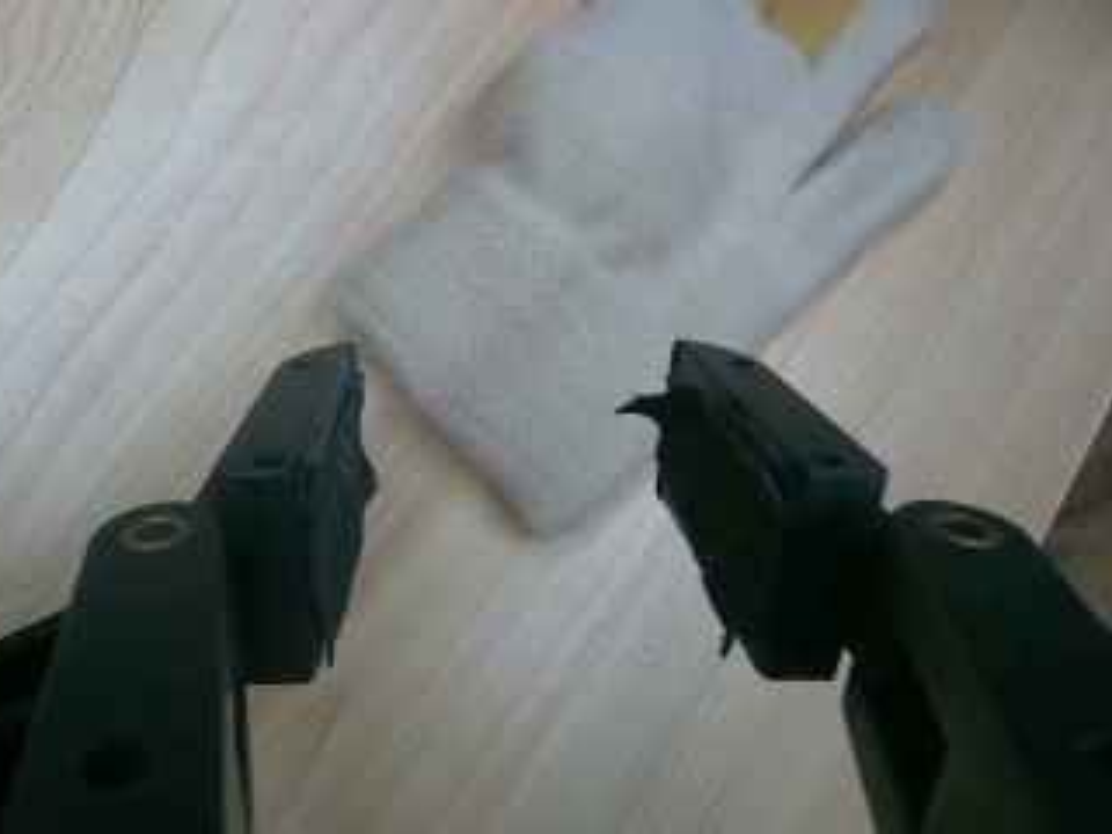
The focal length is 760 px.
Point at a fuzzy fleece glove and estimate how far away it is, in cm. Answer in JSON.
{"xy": [655, 220], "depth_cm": 16.9}
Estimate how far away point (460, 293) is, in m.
0.16
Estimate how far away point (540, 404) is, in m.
0.16
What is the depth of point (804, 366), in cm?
19.3
